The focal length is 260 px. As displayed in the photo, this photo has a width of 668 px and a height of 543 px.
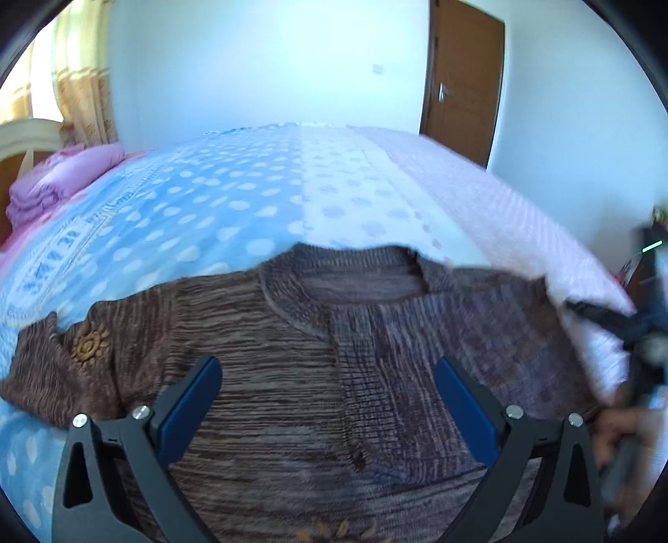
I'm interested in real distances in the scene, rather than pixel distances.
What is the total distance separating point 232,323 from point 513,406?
7.37 inches

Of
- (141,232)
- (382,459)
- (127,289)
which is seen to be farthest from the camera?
(141,232)

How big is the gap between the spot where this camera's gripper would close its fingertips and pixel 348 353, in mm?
45

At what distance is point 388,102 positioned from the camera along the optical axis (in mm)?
1707

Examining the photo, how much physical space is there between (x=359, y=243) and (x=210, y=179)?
1.202 feet

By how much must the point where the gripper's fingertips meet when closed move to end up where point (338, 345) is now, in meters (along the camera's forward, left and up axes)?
(0.047, -0.008, -0.008)

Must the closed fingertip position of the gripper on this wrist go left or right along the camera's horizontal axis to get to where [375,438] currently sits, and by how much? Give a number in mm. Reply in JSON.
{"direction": "right", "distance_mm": 27}

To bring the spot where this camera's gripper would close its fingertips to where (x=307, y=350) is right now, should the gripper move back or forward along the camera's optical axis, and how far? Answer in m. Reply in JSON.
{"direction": "forward", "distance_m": 0.045}

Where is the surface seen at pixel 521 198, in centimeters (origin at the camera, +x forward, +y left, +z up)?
(49.4, -50.2, 22.6)

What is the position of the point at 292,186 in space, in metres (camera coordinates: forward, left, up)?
(0.394, 0.058, 0.161)

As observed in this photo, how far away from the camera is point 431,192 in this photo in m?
0.423

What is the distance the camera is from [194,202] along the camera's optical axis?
1.218 feet

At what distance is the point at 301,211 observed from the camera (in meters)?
0.328

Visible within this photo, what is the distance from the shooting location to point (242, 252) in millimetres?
261

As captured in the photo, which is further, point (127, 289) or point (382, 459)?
point (127, 289)

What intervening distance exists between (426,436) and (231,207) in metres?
0.362

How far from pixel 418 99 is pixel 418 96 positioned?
3.2cm

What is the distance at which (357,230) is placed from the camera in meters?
0.300

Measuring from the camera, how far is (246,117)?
1.671 meters

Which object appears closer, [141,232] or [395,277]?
[395,277]

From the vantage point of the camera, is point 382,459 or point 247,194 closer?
point 382,459

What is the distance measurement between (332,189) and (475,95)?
2.415 meters

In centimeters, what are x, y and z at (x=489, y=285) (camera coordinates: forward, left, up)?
(22.0, -16.2, 0.0)

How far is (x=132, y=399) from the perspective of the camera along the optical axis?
130 mm

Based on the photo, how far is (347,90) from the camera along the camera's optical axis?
1.626 m

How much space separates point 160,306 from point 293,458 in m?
0.173

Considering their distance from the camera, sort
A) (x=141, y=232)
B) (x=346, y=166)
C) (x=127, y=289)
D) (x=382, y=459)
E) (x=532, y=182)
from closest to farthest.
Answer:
(x=382, y=459) < (x=127, y=289) < (x=141, y=232) < (x=346, y=166) < (x=532, y=182)
